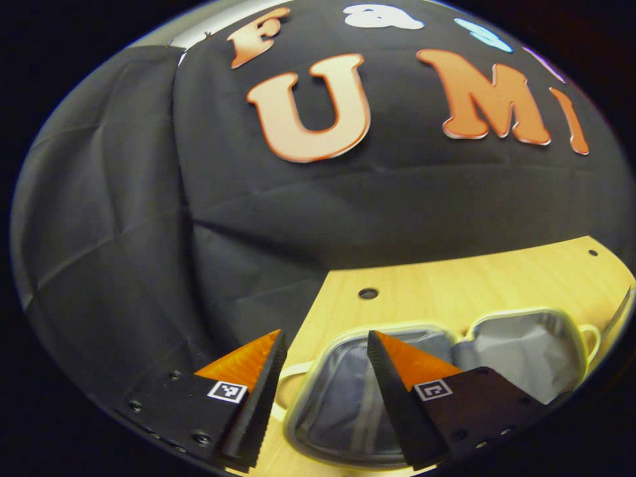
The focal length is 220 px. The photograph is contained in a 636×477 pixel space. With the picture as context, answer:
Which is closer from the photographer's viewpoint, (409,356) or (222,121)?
(409,356)

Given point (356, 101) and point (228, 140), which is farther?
point (228, 140)

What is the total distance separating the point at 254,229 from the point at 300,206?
0.170m

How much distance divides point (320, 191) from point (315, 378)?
0.473m

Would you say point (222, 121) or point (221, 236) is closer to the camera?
point (222, 121)

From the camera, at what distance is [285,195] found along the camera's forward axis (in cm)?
56.5

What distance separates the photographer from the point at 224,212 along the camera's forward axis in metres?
0.615

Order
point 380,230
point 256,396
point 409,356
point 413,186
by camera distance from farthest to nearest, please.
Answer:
point 380,230 > point 413,186 > point 409,356 > point 256,396

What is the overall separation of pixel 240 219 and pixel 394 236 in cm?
45.5

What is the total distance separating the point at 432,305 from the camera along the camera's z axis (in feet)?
1.359

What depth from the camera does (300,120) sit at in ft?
1.492

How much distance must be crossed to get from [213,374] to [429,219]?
56.7 cm

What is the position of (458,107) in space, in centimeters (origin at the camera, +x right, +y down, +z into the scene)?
(32.6, -35.6, 32.4)

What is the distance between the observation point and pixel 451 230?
1.643ft

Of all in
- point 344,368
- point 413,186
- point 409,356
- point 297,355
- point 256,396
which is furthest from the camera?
point 413,186

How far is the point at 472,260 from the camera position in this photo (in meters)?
0.524

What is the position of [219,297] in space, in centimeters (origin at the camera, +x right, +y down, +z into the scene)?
(-35.0, 23.6, 66.7)

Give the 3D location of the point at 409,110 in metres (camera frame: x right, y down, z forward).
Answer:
(0.206, -0.338, 0.372)

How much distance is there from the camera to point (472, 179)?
41.1 cm

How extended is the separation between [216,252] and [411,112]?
2.411ft

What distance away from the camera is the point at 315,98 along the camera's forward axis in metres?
0.414

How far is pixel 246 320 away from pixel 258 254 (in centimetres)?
27.5

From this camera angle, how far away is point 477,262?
0.508 metres
